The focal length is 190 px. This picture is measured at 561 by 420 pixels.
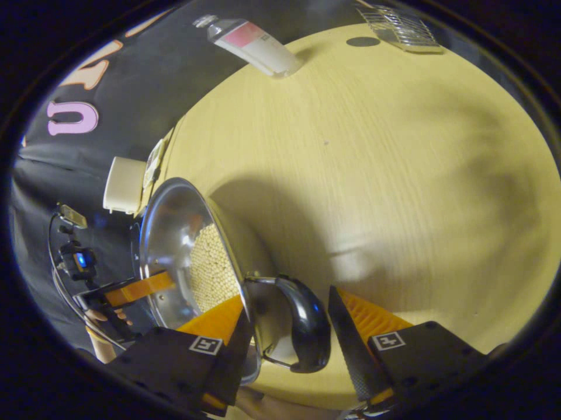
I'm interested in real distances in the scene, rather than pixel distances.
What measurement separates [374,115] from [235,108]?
24.1cm

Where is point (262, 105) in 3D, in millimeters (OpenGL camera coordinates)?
(-29, 176, -238)

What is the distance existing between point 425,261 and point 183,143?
509mm

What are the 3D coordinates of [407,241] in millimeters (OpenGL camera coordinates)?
(99, -28, -120)

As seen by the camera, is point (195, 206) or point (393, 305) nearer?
point (393, 305)

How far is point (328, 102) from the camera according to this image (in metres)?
0.174

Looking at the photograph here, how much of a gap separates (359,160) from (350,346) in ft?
0.523

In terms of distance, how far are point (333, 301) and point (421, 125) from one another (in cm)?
18.5

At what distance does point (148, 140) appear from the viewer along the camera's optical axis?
505 mm

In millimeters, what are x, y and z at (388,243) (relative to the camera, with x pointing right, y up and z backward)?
(86, -30, -130)

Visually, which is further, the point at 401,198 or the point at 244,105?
the point at 244,105

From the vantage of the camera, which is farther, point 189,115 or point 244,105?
point 189,115

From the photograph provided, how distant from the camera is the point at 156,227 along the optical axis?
0.252 metres

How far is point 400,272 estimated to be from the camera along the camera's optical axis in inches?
4.70

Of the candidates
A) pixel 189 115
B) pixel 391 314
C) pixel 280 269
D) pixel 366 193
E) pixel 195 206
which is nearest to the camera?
pixel 391 314

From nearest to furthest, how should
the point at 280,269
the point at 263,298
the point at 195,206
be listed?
the point at 263,298
the point at 280,269
the point at 195,206

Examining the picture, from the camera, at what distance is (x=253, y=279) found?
0.109 metres

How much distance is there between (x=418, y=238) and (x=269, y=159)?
18.0 centimetres

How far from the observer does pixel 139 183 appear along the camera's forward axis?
0.584 m

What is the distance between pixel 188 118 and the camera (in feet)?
1.368

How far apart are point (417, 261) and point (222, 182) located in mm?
259

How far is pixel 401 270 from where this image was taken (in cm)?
11.9

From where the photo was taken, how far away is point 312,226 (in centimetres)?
17.2
